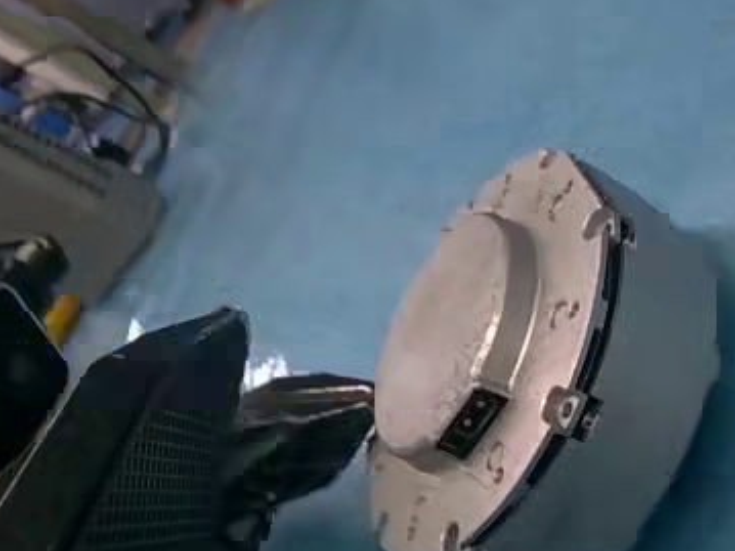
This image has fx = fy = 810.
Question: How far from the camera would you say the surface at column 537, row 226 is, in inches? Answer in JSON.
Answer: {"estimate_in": 7.0}

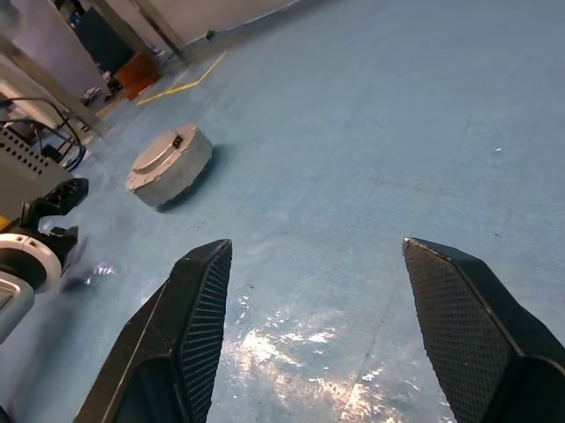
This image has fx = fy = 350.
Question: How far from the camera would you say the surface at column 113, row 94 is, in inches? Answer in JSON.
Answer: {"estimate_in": 40.9}

